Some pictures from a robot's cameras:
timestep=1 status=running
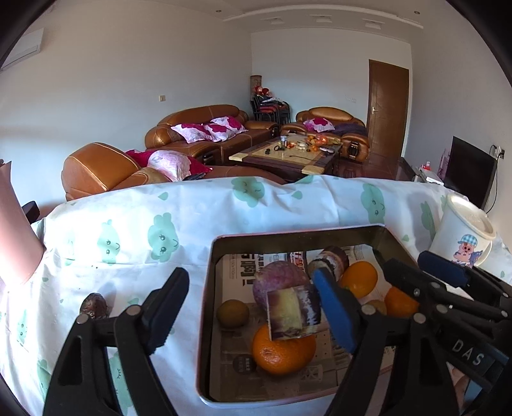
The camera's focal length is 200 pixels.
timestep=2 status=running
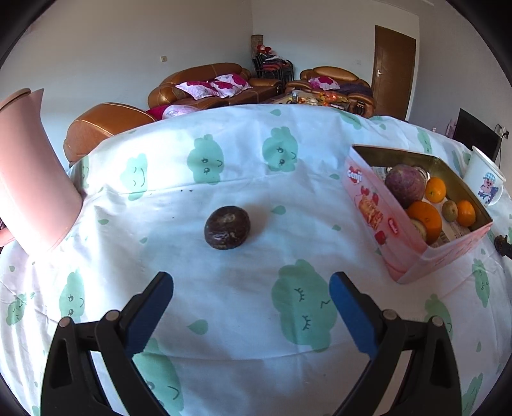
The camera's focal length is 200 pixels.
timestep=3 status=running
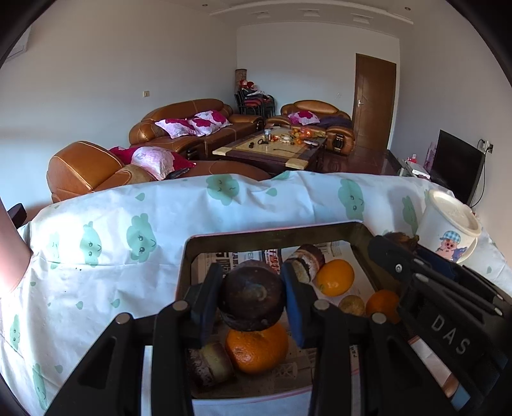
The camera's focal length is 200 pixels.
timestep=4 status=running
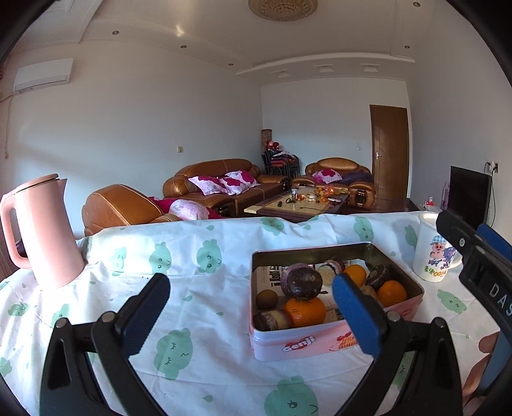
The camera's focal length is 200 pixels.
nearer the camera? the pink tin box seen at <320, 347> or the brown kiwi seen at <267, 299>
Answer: The pink tin box.
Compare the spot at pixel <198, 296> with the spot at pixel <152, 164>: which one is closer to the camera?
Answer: The spot at pixel <198, 296>.
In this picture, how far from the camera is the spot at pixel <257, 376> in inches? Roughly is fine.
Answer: 5 inches.
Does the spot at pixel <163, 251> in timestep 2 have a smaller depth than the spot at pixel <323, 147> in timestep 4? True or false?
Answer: True.
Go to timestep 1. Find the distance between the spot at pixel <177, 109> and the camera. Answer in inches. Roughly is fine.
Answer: 96 inches.
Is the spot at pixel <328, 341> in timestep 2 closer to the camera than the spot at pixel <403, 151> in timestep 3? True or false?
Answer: True.
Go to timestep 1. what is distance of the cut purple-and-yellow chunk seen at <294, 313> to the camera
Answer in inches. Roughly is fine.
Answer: 4 inches.
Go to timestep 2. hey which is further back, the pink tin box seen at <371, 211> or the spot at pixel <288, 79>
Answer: The spot at pixel <288, 79>.
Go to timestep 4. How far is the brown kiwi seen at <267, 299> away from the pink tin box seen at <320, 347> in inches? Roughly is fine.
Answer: 4 inches.
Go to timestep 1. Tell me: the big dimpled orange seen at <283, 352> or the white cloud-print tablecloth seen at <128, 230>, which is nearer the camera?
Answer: The big dimpled orange.
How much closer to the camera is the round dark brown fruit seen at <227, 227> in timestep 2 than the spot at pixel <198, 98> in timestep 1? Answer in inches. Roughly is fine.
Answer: 101 inches.
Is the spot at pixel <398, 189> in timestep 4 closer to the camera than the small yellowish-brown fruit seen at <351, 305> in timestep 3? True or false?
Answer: False.
